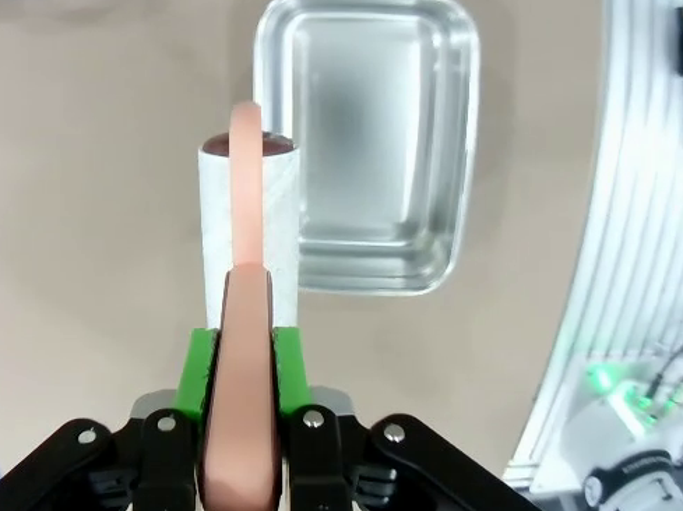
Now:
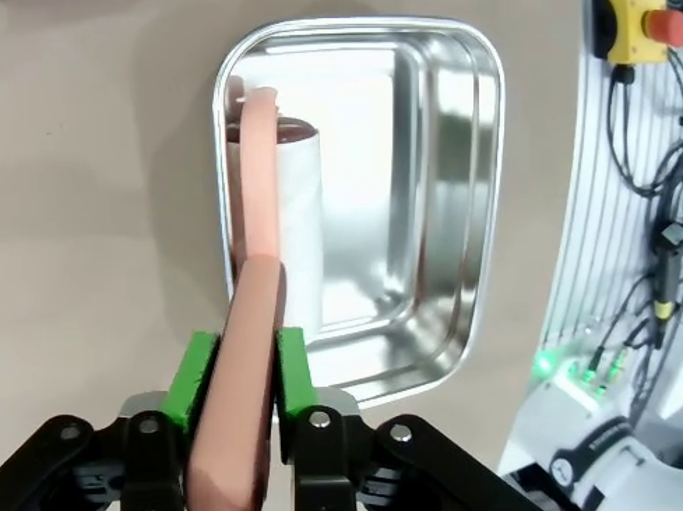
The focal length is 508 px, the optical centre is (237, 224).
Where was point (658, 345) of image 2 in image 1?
out of view
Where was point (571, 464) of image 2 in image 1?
[602, 484]
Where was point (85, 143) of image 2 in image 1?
[192, 67]
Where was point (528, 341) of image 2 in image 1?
[548, 311]
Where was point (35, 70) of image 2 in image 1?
[165, 16]
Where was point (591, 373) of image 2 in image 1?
[647, 401]
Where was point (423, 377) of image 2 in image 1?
[412, 284]
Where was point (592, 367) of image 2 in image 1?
[649, 395]
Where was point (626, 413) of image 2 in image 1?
[673, 451]
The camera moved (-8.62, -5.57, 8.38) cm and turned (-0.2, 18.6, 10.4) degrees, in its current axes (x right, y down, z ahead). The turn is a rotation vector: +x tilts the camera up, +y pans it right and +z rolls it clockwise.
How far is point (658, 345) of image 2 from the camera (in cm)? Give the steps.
Match in image 1: out of view, so can't triangulate
Depth ≈ 61.5 cm
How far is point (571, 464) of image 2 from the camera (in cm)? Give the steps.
Match in image 1: (602, 484)
Lens distortion: too large to triangulate
Depth ≈ 47.6 cm
